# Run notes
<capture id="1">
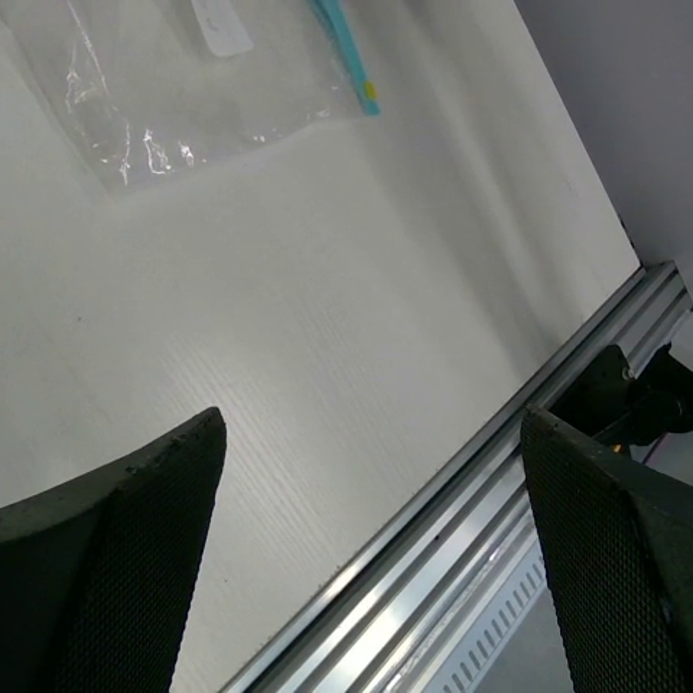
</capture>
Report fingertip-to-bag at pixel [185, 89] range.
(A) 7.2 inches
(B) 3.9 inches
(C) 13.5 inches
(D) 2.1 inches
(C) 13.5 inches
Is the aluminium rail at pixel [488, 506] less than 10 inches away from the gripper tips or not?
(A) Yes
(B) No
(B) No
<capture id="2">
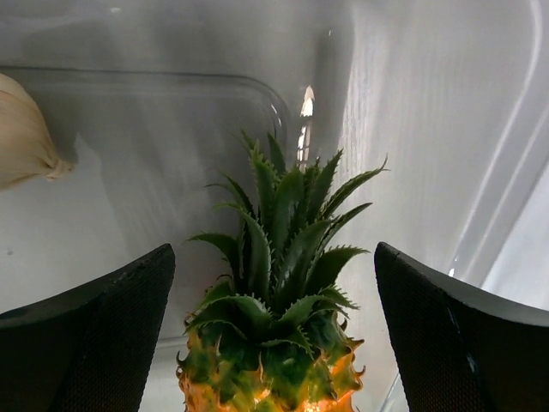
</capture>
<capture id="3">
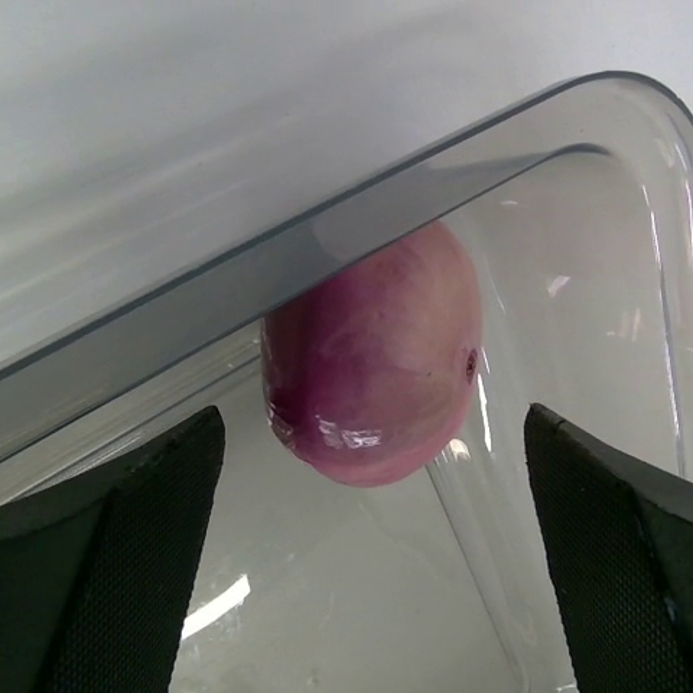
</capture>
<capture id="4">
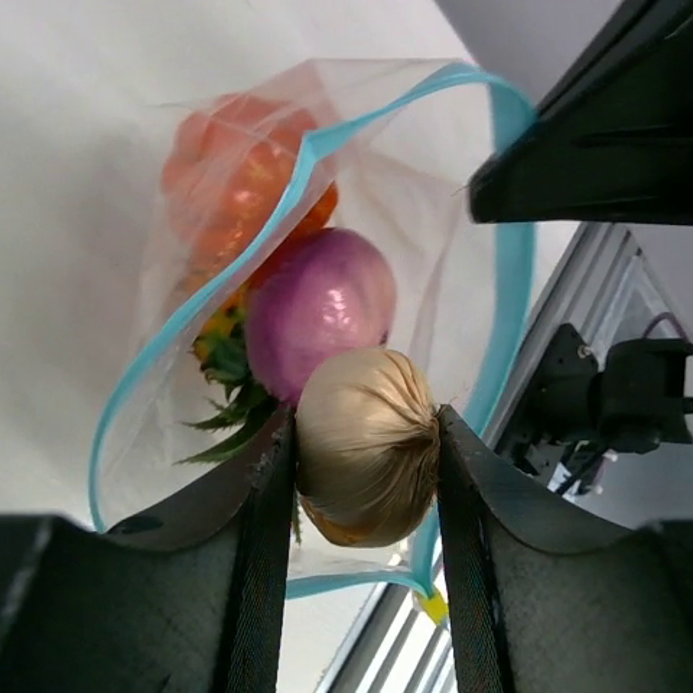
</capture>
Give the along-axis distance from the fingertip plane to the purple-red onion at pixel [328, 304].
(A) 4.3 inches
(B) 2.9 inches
(B) 2.9 inches
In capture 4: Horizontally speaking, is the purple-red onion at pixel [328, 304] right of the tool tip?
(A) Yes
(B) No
(B) No
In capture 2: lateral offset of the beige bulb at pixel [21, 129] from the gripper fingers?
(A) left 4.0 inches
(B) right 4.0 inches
(A) left 4.0 inches
